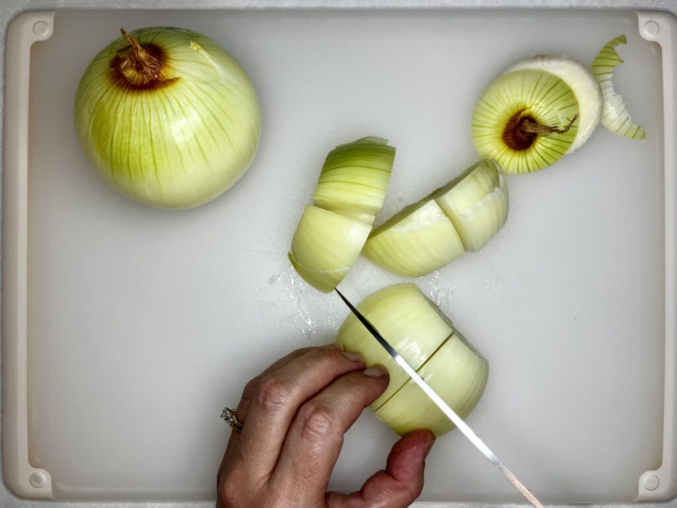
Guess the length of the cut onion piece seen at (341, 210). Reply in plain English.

About 8.0 centimetres, I think.

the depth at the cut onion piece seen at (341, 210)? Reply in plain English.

Approximately 51.6 centimetres.

